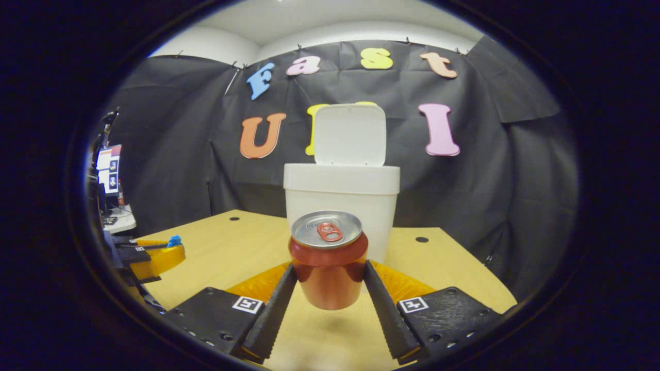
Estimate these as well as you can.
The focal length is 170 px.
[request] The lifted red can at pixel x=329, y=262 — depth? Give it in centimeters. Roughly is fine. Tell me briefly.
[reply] 10 cm, roughly.
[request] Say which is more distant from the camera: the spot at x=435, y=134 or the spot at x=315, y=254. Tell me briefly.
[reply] Looks like the spot at x=435, y=134.
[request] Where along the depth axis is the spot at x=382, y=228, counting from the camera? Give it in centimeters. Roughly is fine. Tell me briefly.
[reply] 26 cm from the camera.
